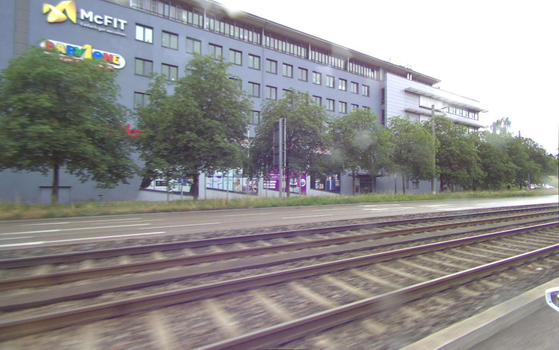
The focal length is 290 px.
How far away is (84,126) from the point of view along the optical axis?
15848mm

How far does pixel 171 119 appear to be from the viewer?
19.5m

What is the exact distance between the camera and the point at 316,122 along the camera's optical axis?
25203mm

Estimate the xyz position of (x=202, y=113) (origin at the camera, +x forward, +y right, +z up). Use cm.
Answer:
(2218, -612, 475)

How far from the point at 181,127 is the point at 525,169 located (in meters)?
53.0

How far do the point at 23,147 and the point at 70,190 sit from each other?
552 inches

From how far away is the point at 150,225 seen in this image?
10240 mm

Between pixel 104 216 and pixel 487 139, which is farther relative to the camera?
pixel 487 139

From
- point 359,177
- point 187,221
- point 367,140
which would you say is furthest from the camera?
point 359,177

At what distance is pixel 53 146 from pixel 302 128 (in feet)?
57.7

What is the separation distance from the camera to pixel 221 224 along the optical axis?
10.1m

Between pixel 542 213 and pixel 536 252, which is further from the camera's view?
pixel 542 213

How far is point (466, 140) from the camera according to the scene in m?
37.3

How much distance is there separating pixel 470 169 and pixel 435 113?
27.5ft

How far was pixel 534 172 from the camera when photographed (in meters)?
50.7

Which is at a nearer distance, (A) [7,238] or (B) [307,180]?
(A) [7,238]

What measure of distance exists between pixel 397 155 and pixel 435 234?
95.7 ft

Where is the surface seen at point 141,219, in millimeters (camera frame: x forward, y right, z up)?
(13036, -6366, -1850)

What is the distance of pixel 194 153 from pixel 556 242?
714 inches

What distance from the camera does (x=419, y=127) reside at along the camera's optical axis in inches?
1418

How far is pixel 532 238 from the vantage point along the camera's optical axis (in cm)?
750

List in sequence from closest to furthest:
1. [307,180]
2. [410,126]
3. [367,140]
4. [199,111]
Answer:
[199,111] → [367,140] → [410,126] → [307,180]

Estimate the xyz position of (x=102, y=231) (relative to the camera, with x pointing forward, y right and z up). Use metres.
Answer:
(9.09, -5.68, -1.66)
